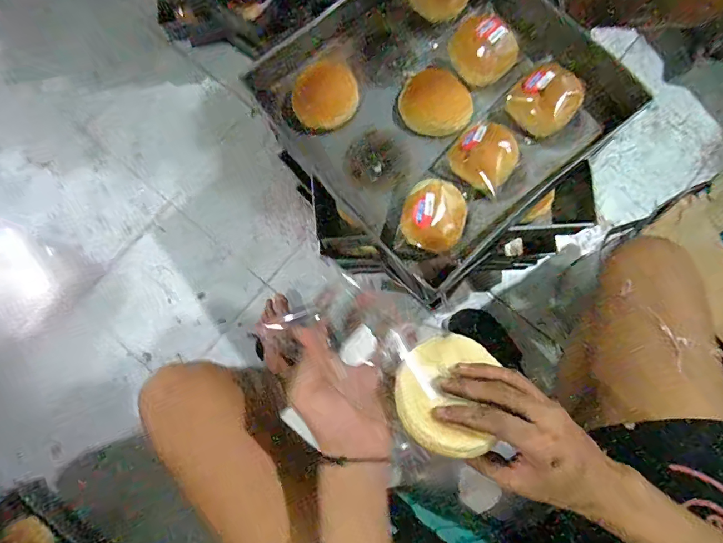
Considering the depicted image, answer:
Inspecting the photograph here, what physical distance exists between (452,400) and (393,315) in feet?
2.006

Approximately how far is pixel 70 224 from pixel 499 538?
1104 millimetres

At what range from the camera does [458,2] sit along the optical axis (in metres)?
0.671

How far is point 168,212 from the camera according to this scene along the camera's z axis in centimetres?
106.3

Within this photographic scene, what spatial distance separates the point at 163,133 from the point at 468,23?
816 millimetres

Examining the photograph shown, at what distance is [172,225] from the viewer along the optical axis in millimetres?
1052

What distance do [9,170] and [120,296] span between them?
50.6 cm

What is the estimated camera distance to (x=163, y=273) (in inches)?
39.89

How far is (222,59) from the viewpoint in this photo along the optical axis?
111.5cm

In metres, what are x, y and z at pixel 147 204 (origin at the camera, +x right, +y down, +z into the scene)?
(-0.528, -0.165, 1.070)

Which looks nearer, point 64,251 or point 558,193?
point 558,193

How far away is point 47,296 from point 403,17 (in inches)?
36.80

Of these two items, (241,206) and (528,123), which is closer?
(528,123)

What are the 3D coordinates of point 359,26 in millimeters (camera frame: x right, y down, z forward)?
(-3, -387, 683)

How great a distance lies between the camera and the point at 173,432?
397mm

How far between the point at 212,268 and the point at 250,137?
13.08 inches

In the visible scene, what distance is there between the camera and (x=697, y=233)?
2.043 ft

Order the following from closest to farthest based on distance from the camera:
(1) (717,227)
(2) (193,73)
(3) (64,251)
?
(1) (717,227)
(3) (64,251)
(2) (193,73)

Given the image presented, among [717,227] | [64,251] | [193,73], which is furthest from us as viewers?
[193,73]

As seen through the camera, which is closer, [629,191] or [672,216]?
[672,216]

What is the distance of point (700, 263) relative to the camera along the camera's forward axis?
2.039 ft

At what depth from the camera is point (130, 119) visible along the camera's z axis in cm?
114.4

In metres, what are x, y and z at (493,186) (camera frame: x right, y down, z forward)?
(0.177, -0.114, 0.576)
